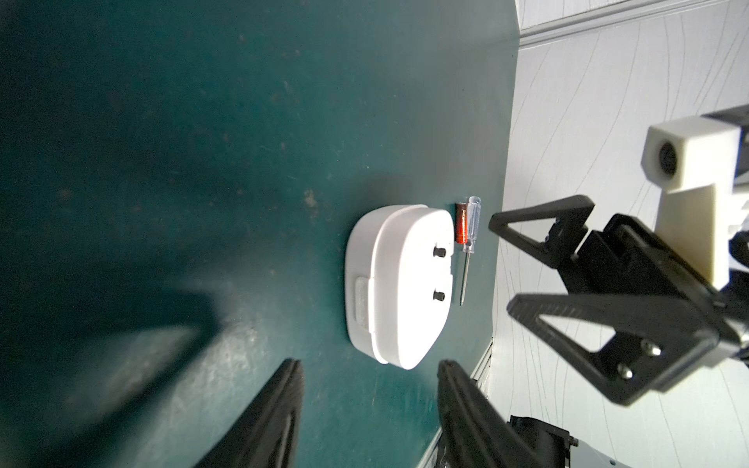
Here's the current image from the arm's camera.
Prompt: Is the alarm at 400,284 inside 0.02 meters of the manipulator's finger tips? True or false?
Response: False.

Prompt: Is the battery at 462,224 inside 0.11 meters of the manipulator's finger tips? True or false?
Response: False.

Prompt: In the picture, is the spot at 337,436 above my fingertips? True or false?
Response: False.

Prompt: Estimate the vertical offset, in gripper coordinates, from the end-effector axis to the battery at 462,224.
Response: 0.054 meters down.

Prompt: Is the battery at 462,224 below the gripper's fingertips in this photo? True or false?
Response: False.

